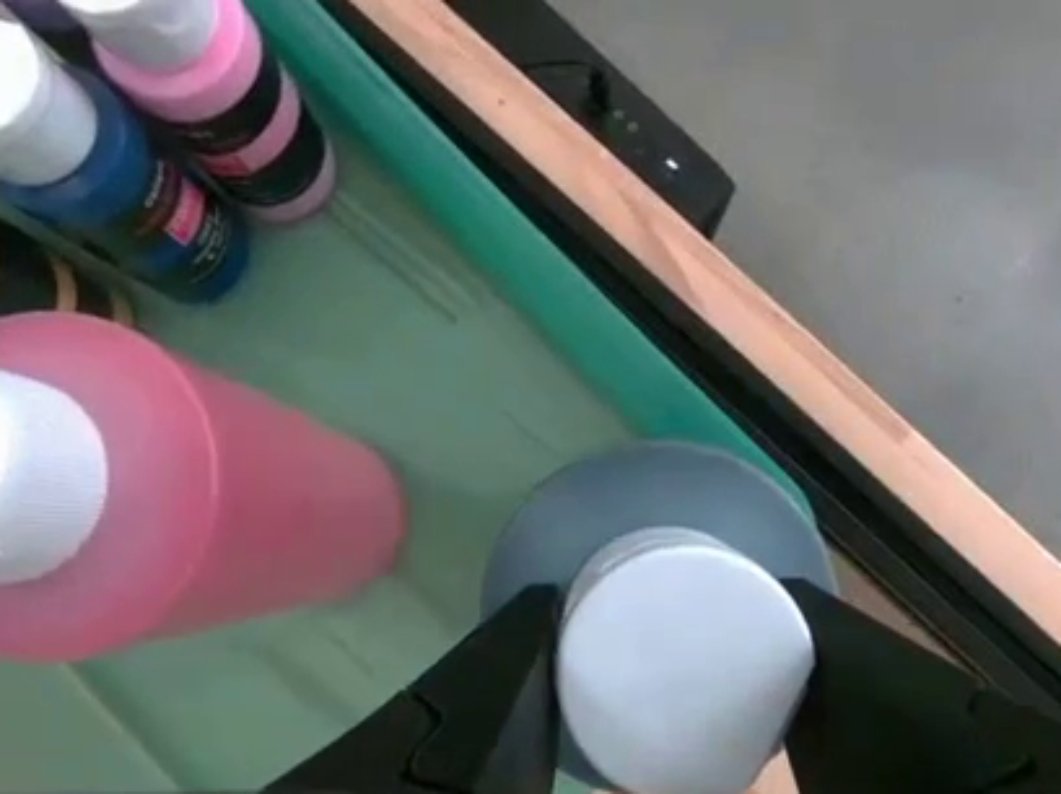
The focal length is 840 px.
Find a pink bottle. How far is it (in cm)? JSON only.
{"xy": [37, 481], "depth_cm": 9.1}
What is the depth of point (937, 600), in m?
0.238
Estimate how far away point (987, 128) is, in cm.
114.2
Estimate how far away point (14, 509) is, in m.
0.089
